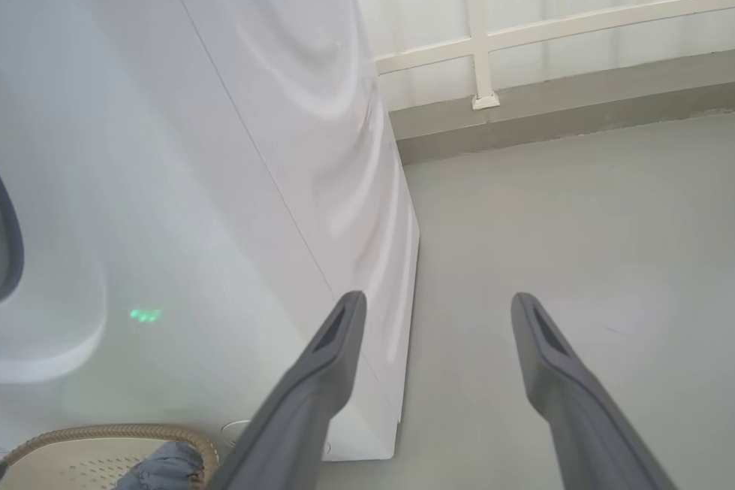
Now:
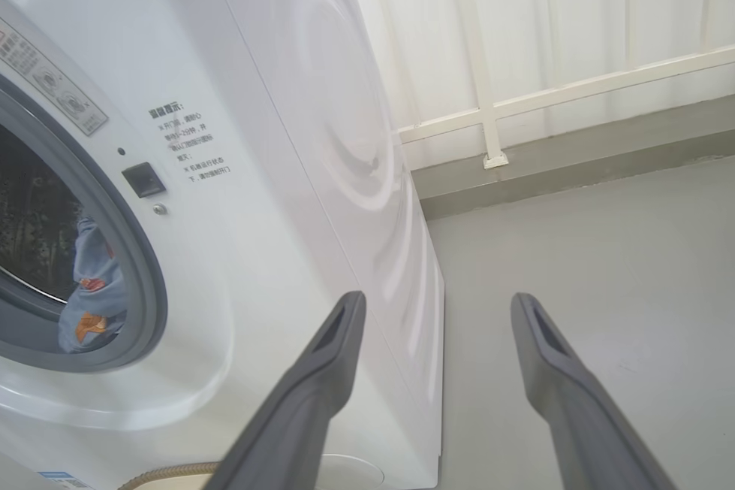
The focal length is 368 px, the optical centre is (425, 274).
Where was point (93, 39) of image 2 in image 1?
out of view
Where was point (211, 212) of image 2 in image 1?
[17, 50]
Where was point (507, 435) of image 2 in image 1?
[479, 402]
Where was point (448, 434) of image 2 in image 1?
[412, 399]
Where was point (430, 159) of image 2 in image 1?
[413, 99]
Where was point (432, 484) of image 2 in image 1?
[388, 455]
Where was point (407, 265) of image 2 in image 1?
[369, 199]
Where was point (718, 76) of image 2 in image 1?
[734, 23]
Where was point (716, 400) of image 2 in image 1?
[718, 371]
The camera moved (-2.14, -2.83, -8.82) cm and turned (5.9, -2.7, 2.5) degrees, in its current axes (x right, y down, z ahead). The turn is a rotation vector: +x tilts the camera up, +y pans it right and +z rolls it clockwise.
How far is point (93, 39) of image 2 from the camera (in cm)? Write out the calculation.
Match in image 1: out of view, so can't triangulate
Estimated depth: about 18.7 cm
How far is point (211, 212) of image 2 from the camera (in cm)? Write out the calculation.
Match in image 1: (17, 50)
Lens distortion: too large to triangulate
Estimated depth: about 24.5 cm
